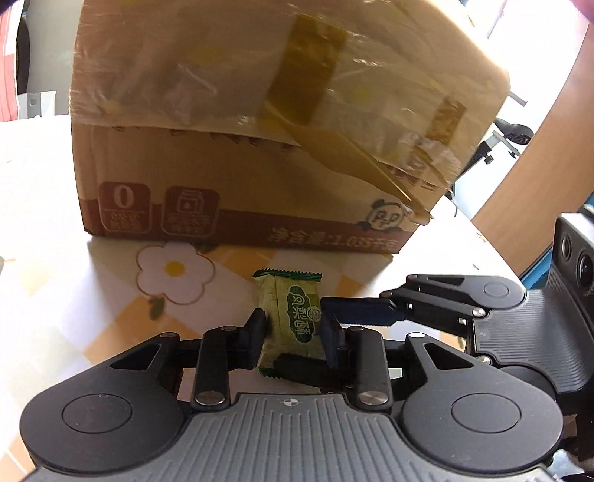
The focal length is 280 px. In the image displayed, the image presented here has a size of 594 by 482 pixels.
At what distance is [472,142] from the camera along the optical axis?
0.19 metres

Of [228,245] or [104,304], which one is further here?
[228,245]

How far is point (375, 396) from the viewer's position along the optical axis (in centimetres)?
6.0

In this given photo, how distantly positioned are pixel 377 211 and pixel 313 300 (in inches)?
4.30

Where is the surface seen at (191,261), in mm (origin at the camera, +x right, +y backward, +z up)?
(-72, -193, -7)

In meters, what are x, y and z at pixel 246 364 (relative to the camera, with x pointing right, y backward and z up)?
(-0.018, -0.102, -0.044)

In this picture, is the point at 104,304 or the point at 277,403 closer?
the point at 277,403

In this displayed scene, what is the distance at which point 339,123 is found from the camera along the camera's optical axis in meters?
0.15

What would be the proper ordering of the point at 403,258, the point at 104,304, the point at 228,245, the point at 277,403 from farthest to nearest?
the point at 403,258 → the point at 228,245 → the point at 104,304 → the point at 277,403

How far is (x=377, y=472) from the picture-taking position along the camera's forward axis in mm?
37

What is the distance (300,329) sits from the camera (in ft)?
0.48

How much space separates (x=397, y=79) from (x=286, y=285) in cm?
14.2

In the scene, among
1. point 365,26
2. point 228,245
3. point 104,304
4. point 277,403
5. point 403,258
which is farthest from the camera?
point 403,258

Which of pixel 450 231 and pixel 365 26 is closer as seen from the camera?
pixel 365 26

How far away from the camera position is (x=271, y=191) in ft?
0.61

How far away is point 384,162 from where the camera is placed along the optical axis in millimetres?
183

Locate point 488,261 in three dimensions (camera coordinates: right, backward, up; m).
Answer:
(0.350, -0.407, -0.017)

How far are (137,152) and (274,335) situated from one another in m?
0.13

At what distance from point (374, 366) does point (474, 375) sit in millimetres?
31

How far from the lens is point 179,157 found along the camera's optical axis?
0.15 meters

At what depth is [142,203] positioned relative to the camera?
0.531ft

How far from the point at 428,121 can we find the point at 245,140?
0.13 m
